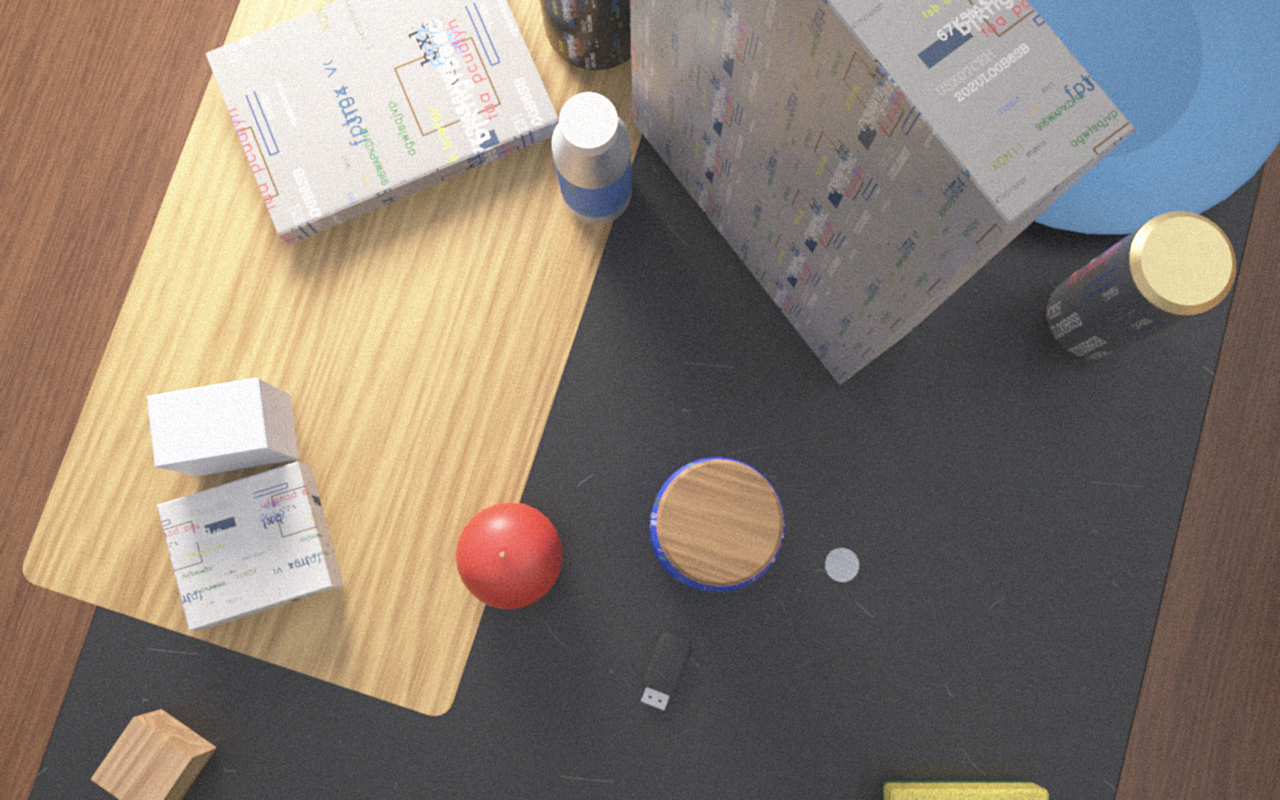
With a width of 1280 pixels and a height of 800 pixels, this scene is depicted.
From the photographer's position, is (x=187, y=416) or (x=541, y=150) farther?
(x=541, y=150)

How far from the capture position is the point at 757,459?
730 mm

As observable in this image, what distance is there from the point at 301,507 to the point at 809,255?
317mm

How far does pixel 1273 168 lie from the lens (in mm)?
1458

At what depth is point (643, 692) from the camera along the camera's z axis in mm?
711

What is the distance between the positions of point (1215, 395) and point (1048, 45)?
3.773 ft

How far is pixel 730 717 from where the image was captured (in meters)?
0.71

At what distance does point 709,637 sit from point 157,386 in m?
0.36

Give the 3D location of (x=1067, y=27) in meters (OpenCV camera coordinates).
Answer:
(0.265, -0.231, 0.763)

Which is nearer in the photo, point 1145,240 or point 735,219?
point 1145,240

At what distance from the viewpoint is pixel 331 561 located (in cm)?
70.7

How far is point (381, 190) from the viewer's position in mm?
731

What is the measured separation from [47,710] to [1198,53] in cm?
130.3

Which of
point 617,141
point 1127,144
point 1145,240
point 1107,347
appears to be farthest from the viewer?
point 1127,144

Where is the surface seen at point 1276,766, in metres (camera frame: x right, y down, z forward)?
(0.705, 0.406, 1.362)

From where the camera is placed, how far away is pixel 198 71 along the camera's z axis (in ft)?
4.84

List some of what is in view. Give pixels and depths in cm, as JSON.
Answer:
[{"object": "bottle", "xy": [592, 159], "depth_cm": 65.2}, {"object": "jar", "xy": [717, 524], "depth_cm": 61.9}]

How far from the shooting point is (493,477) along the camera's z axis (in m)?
0.73
